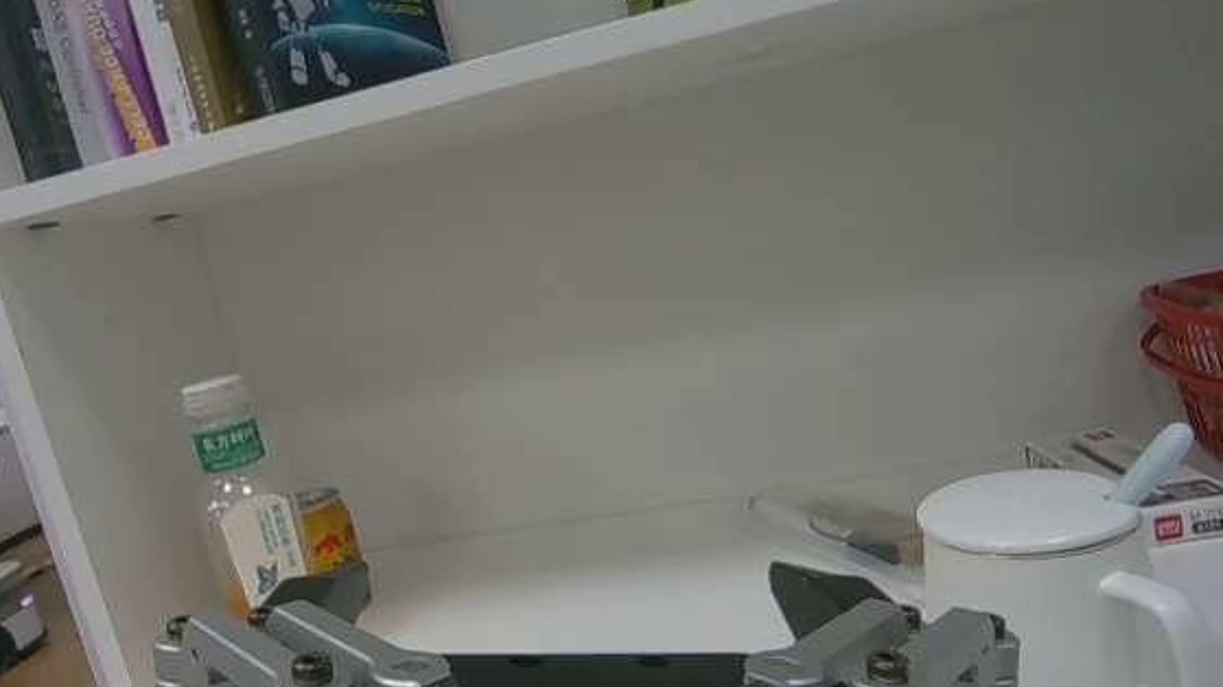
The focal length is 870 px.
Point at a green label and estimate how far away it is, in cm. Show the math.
Position in the image: (228, 447)
Edge pixels: (197, 457), (261, 440)
Size in the image = sqrt((261 - 197)^2 + (457 - 440)^2) = 66 px
True size ≈ 3.9 cm
Distance from the camera = focal length * true size / size in the image = 870 * 3.9 / 66 = 51.4 cm
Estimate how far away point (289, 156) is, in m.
0.50
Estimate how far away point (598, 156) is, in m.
0.66
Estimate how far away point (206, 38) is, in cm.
50.0
